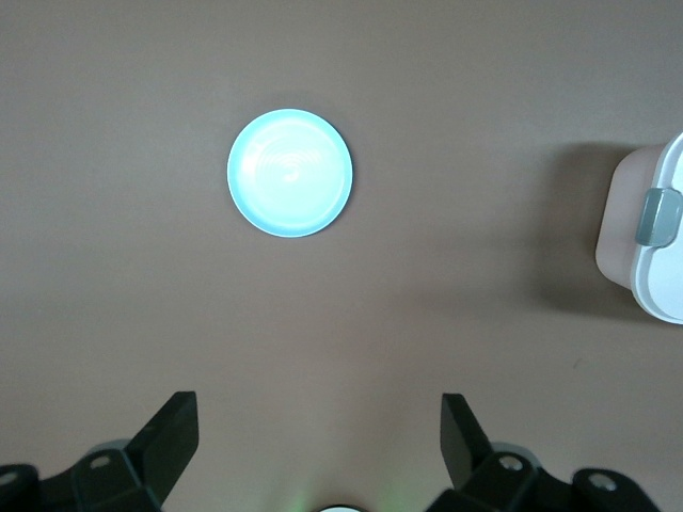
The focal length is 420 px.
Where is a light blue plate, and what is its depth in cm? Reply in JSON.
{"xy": [290, 173], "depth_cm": 61.5}
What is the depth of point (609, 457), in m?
0.676
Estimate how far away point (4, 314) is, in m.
0.689
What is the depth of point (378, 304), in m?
0.651
